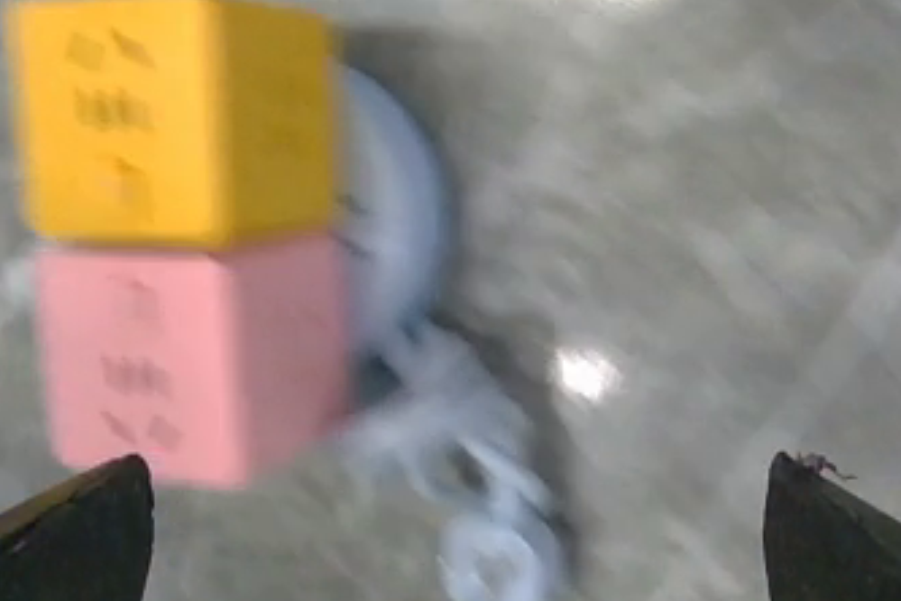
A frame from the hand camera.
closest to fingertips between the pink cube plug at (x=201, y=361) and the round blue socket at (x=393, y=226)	pink cube plug
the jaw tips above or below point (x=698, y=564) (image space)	above
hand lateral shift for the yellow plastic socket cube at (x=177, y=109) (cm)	left: 6.8
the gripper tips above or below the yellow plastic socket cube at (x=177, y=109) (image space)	below
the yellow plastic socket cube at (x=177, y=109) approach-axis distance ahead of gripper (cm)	12.0
